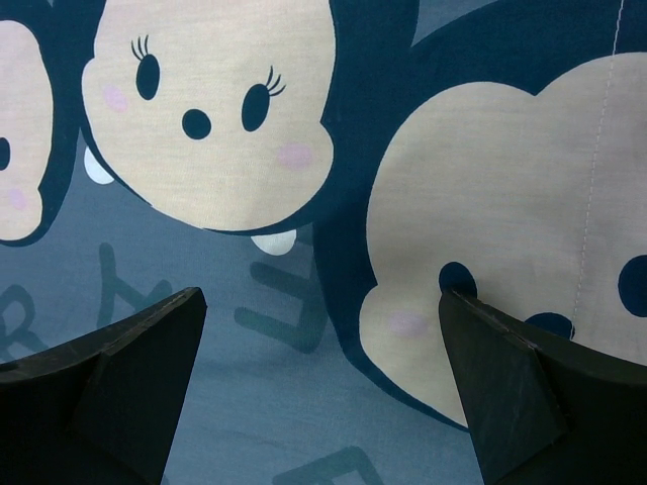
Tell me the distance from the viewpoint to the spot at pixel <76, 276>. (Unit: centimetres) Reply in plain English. The camera sees the spot at pixel <76, 276> at a depth of 21.9 centimetres.
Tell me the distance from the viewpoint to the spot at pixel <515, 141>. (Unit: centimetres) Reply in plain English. The camera sees the spot at pixel <515, 141> at a depth of 13.1 centimetres.
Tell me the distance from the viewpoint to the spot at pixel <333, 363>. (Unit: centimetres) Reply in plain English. The camera sees the spot at pixel <333, 363> at a depth of 17.0 centimetres.
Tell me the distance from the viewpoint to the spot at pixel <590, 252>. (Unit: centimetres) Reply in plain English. The camera sees the spot at pixel <590, 252> at a depth of 12.9 centimetres.
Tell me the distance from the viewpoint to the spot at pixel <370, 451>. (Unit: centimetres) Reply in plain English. The camera sees the spot at pixel <370, 451> at a depth of 17.1 centimetres.
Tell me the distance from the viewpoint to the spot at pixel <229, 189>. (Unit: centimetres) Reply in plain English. The camera sees the spot at pixel <229, 189> at a depth of 17.5 centimetres.
